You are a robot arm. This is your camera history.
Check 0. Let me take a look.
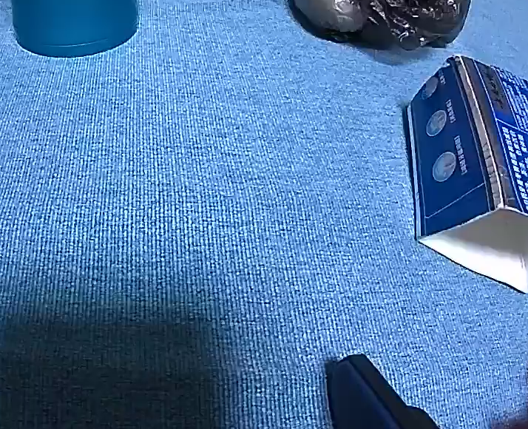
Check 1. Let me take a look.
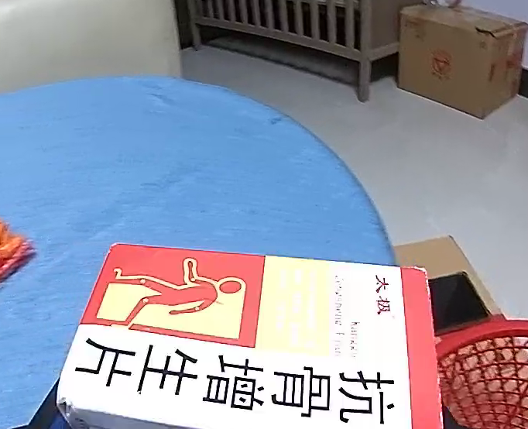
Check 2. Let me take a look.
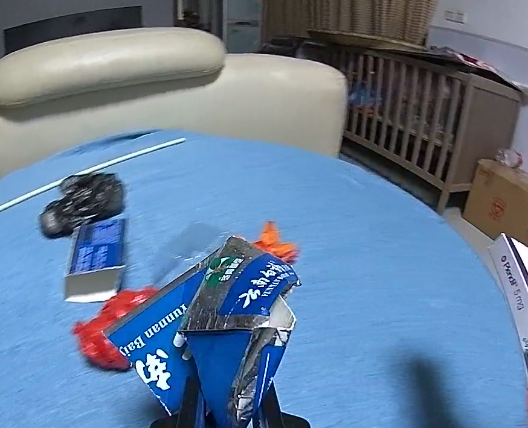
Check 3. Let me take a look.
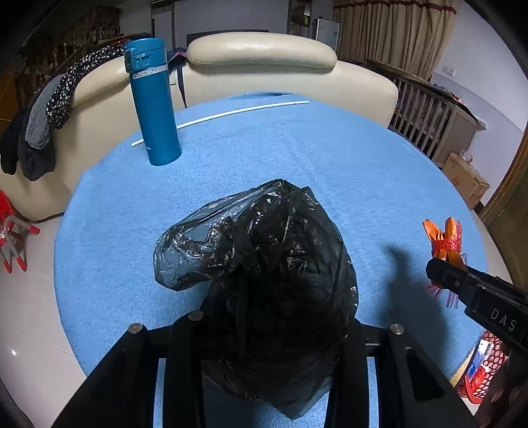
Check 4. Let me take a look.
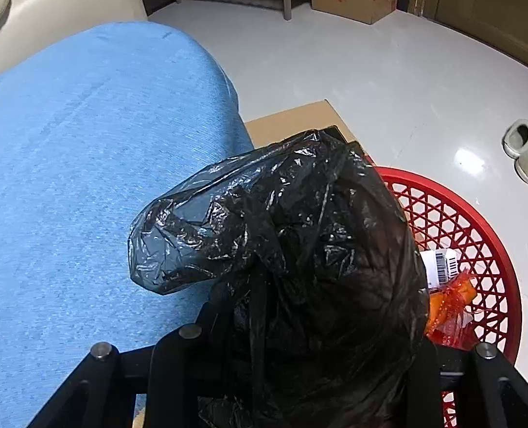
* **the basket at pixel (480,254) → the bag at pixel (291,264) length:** 0.230 m
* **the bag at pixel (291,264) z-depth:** 0.081 m
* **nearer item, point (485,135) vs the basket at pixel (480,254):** the basket at pixel (480,254)
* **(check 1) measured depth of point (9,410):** 0.230 m
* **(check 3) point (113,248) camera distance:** 0.215 m
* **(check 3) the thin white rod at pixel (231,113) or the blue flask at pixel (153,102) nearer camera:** the blue flask
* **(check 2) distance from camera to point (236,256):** 0.131 m
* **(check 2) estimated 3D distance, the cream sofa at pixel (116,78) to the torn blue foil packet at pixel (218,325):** 0.756 m
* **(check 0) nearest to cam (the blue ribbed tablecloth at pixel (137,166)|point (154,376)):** point (154,376)
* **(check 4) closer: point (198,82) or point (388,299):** point (388,299)
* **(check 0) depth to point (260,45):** 0.226 m
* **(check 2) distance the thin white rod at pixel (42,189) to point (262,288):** 0.572 m
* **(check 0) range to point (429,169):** 0.176 m
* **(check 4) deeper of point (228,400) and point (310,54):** point (310,54)
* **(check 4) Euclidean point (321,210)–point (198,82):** 0.236 m
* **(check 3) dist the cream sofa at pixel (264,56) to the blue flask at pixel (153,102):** 0.450 m
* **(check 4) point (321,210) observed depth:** 0.085 m
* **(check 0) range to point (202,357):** 0.120 m
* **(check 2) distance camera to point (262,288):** 0.115 m
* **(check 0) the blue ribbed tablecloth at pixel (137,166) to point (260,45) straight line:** 0.108 m
